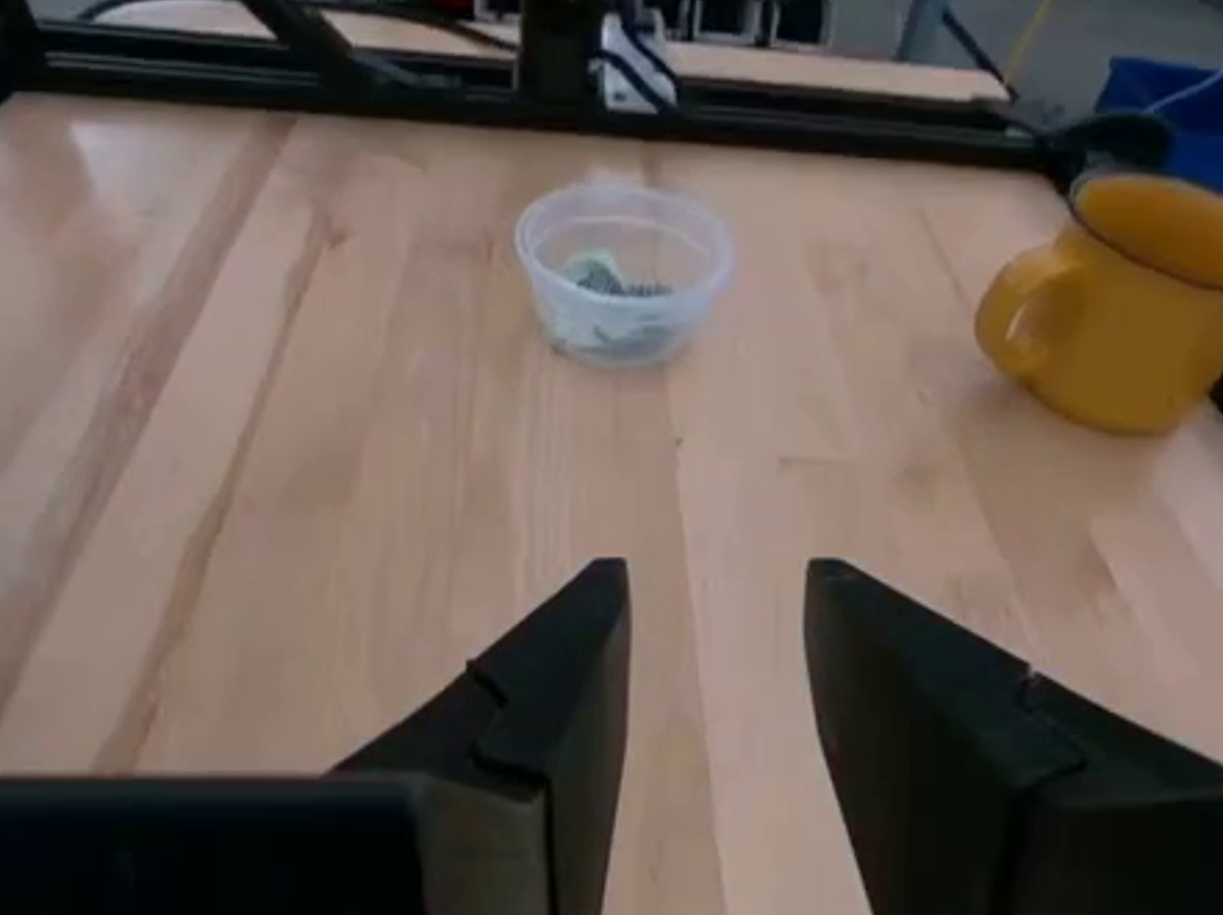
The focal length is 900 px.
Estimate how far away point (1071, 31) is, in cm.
326.3
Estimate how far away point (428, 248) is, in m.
0.51
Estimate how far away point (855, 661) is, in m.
0.09
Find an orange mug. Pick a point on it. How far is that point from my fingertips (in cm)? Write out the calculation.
Where the fingertips would meet: pixel (712, 591), depth ≈ 10.9 cm
Orange mug: pixel (1135, 298), depth ≈ 40.1 cm
Ahead = object depth − fingertip depth = 40.1 − 10.9 = 29.2 cm
Right of the fingertips ≈ 22.0 cm
Down from the fingertips ≈ -8.2 cm
Total distance = √(ahead² + right² + down²) = √(29.2² + 22.0² + (-8.2)²) = 37.5 cm
